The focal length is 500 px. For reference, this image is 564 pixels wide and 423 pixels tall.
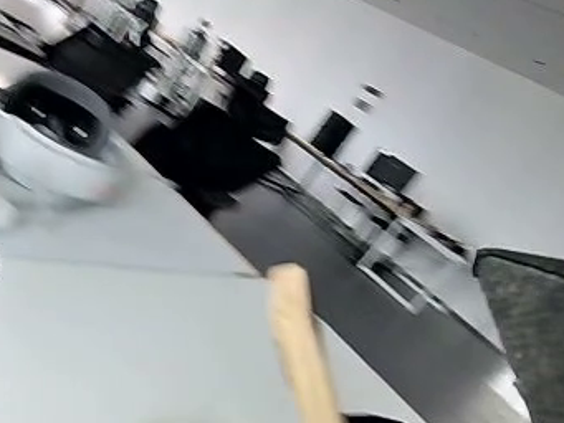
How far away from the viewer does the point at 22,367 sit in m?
0.345

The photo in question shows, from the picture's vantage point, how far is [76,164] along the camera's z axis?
0.585 metres

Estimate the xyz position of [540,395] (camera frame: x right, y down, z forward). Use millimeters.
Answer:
(37, 27, 77)

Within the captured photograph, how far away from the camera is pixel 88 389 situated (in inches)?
14.48

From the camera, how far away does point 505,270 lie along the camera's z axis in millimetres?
86

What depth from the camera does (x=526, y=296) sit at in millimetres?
81

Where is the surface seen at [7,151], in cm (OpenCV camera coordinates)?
(-32.6, -7.2, 56.6)

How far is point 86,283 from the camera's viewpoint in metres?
0.493

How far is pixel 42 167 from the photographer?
571 mm

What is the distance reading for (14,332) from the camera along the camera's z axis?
14.49 inches

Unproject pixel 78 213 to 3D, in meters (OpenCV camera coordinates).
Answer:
(-0.262, 0.003, 0.619)

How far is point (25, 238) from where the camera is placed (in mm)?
495
